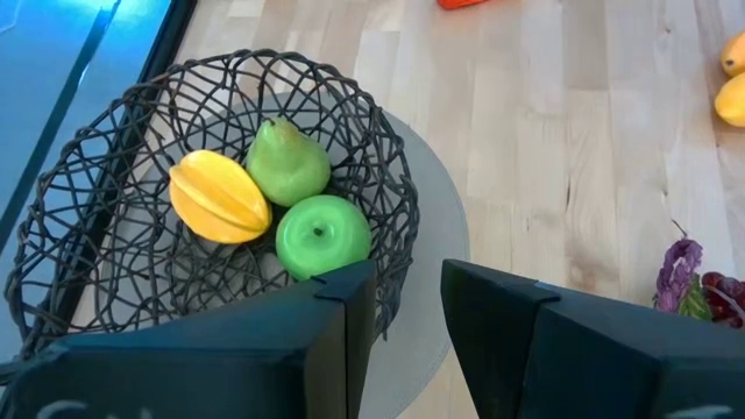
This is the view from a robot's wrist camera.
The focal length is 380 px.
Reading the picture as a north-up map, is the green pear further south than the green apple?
no
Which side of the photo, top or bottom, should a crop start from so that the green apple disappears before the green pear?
bottom
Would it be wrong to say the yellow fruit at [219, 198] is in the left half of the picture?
no
